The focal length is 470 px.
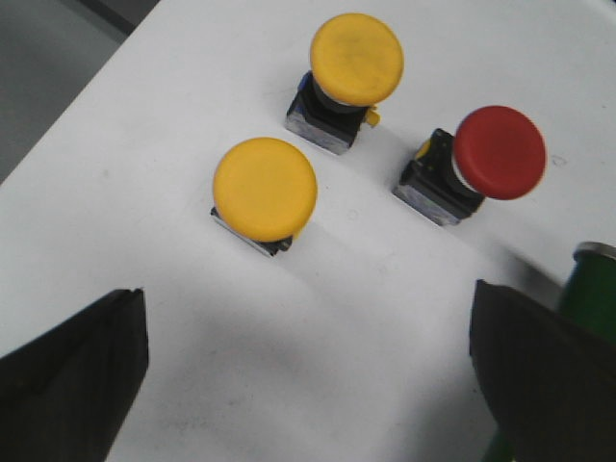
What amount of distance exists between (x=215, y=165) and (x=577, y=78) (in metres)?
0.222

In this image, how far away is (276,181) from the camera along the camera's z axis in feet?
0.561

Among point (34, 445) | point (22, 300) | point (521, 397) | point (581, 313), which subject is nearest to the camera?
point (34, 445)

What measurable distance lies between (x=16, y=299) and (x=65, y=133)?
0.082 m

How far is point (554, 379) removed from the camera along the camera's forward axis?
76mm

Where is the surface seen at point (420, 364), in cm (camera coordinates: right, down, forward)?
(5.7, 7.9, 24.1)

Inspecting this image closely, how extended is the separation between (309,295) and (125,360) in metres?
0.154

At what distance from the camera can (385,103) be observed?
0.264 m

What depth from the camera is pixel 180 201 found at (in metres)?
0.238

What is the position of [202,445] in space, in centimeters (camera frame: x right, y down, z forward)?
(-4.9, 10.9, 22.0)

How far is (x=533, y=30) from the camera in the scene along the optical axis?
28.8 centimetres

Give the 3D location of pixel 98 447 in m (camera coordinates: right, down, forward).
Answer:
(-0.036, 0.040, 0.081)

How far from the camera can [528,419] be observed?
0.082m

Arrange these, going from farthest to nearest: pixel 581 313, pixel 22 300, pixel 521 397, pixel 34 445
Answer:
pixel 22 300 > pixel 581 313 > pixel 521 397 > pixel 34 445

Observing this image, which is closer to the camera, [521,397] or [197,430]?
[521,397]

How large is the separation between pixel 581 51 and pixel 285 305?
0.774ft

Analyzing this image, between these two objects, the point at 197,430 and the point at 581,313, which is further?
the point at 197,430

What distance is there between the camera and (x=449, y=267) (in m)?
0.253

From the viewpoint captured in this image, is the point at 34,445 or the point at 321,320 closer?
the point at 34,445

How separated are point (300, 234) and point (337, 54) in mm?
96

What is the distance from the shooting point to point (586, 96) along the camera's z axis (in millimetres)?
285

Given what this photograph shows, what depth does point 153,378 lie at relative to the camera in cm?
22.2

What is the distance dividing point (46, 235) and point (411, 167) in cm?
17.8
